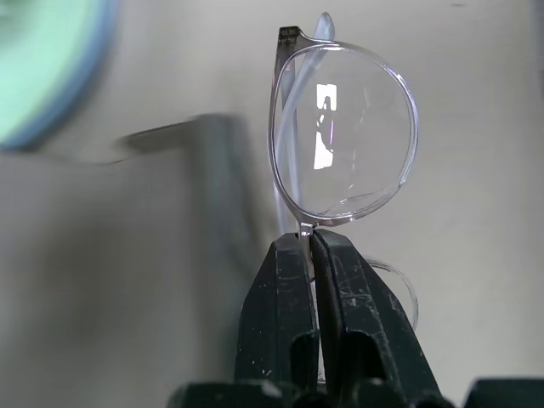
From the lens, point (229, 161) is about 15.7 centimeters away.
The z-distance from the camera to point (269, 214) is 15.1 centimeters.
Straight-line distance, point (416, 13) to point (308, 302): 15.8 centimeters.
Between point (60, 104) and point (265, 327), the one more in the foreground is point (265, 327).
Relative to the camera, point (308, 302) sits at a depth of 6.8 centimeters.
The distance from the camera to point (416, 13) is 16.0 centimeters.
Point (467, 236) appears at a camera distance of 14.8 centimeters.
